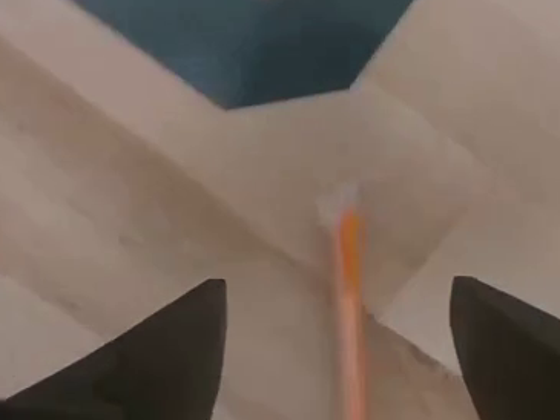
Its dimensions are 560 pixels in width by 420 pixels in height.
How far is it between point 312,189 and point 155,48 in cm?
5.0

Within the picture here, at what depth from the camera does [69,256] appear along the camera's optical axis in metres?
0.13

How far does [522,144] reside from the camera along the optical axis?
0.12m

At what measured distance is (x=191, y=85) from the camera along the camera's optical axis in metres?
0.12

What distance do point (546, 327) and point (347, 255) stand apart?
0.179 feet

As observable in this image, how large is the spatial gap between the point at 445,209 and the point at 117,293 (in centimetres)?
8.9

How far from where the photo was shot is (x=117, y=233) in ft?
0.42

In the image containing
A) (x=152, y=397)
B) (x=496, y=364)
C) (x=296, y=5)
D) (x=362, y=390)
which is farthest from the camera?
(x=362, y=390)

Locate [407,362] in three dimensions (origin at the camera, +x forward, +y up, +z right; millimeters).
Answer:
(135, -42, 35)

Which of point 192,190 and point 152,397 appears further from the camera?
point 192,190

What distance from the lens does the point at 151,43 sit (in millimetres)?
116

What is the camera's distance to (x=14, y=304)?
13.7cm

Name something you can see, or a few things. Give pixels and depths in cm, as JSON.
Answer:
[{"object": "orange utensil", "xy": [349, 336], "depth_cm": 13.3}]

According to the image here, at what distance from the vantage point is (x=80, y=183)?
126 mm

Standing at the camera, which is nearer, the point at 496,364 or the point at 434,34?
the point at 496,364

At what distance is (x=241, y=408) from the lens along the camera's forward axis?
0.14 m

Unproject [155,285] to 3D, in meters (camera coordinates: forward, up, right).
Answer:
(0.133, -0.020, -0.033)

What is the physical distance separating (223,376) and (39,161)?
0.245 feet
